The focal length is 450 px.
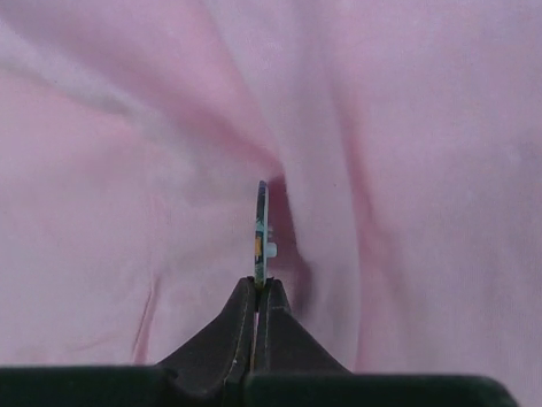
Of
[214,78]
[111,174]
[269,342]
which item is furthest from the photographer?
[111,174]

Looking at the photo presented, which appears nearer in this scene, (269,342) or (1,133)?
(269,342)

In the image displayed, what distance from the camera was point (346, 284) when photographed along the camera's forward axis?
16.0 cm

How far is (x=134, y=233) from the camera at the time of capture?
0.627ft

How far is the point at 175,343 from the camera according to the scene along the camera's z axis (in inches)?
7.62

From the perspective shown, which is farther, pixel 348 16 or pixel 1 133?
pixel 1 133

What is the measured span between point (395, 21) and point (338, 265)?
0.272ft

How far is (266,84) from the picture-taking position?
153 mm

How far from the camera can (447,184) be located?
150mm

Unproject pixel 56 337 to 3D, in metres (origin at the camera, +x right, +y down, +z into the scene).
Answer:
(-0.104, 0.065, 0.215)

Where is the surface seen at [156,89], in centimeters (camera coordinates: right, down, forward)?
(-4.4, -4.4, 17.7)

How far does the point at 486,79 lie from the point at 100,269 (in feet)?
0.56

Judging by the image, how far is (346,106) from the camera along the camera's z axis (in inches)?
6.16

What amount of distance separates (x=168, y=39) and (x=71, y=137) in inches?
2.37

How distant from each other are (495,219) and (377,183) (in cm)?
4.1

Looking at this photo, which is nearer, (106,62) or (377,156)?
(377,156)

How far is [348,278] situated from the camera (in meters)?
0.16

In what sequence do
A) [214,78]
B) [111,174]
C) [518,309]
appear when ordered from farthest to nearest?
[111,174]
[214,78]
[518,309]

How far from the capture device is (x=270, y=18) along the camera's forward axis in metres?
0.15

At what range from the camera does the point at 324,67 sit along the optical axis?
0.15 meters

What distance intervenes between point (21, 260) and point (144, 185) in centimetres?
8.0

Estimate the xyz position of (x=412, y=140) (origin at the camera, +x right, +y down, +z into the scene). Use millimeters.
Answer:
(48, -21, 151)
